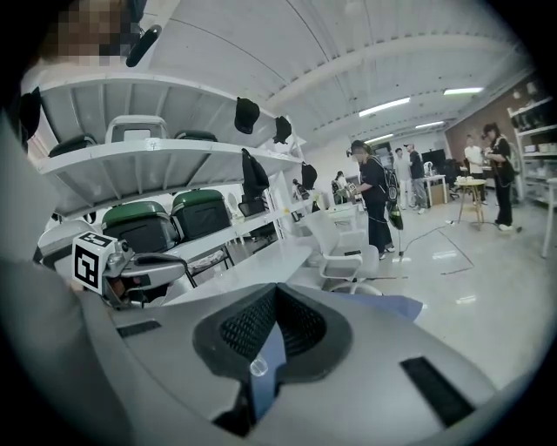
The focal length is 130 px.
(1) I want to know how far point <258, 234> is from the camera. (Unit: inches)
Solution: That's 80.3 in.
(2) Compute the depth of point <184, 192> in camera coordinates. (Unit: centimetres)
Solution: 57.3 cm, roughly.
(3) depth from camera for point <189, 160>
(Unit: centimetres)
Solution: About 59.7 cm.
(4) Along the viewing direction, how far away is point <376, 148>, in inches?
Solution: That's 152.3 in.
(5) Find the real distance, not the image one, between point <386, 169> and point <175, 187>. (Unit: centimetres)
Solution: roughly 209.9 cm
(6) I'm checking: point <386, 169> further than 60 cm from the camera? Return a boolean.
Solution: True
